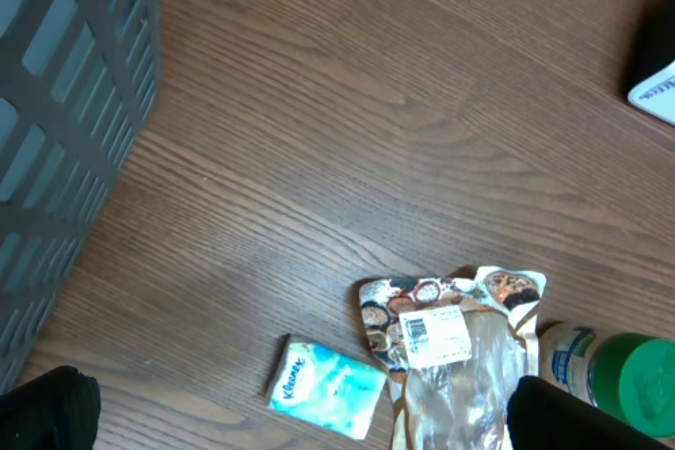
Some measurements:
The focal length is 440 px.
Query: Which side of the glossy teal tissue pack are the gripper jaws on in the image, right or left?
Result: Left.
Query: To place the glossy teal tissue pack at the green-lidded jar, which direction across the image would it travel, left or right?
Result: Right.
Query: in this photo, which way does the grey basket located at (12, 183) have to slide to end up at the green-lidded jar: right or left?
Result: Right.
Query: Compared with the green-lidded jar, is the grey basket located at (12, 183) down or up in the picture?
Result: Up.
Query: Moving the glossy teal tissue pack toward the grey basket located at (12, 183): up or down, as seen in the picture?
Result: Up.
Query: Depth from the camera, the grey basket located at (12, 183) as reference: is the green-lidded jar farther or closer?
Result: Farther.
Query: Thinking about the glossy teal tissue pack, would the grey basket located at (12, 183) need to go farther away from the camera or closer to the camera to end up in the same spot?
Result: Farther.
